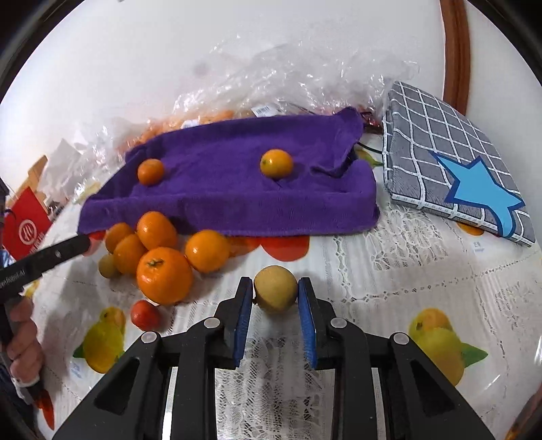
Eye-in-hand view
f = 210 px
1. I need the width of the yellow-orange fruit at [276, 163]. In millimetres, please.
35mm
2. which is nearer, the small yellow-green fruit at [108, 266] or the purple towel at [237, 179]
the small yellow-green fruit
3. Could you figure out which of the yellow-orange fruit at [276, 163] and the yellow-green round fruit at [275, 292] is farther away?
the yellow-orange fruit
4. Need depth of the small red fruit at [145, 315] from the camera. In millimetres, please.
114mm
